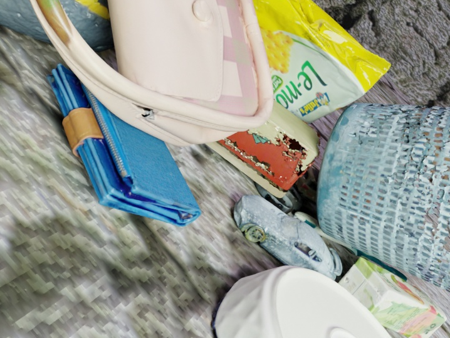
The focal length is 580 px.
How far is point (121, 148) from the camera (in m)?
0.432
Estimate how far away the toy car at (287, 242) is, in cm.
54.9
